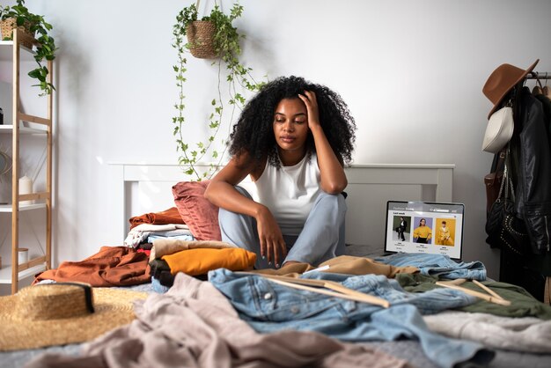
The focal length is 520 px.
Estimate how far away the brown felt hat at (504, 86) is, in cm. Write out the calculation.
Edges: (539, 60), (487, 116)
Actual size ~ 35.2 cm
Apparent size = sqrt((539 - 487)**2 + (116 - 60)**2) = 76 px
Depth = focal length * actual size / apparent size = 520 * 35.2 / 76 = 240.8 cm
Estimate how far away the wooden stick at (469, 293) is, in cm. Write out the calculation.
Edges: (435, 282), (510, 304)
Actual size ~ 18.9 cm
Apparent size = sqrt((510 - 435)**2 + (304 - 282)**2) = 78 px
Depth = focal length * actual size / apparent size = 520 * 18.9 / 78 = 126.0 cm
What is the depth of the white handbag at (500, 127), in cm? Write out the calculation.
Edges: (505, 106), (493, 153)
Actual size ~ 21.7 cm
Apparent size = sqrt((505 - 493)**2 + (153 - 106)**2) = 49 px
Depth = focal length * actual size / apparent size = 520 * 21.7 / 49 = 230.3 cm
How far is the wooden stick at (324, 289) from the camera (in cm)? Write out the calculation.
Edges: (242, 272), (389, 303)
Actual size ~ 34.8 cm
Apparent size = sqrt((389 - 242)**2 + (303 - 272)**2) = 150 px
Depth = focal length * actual size / apparent size = 520 * 34.8 / 150 = 120.6 cm
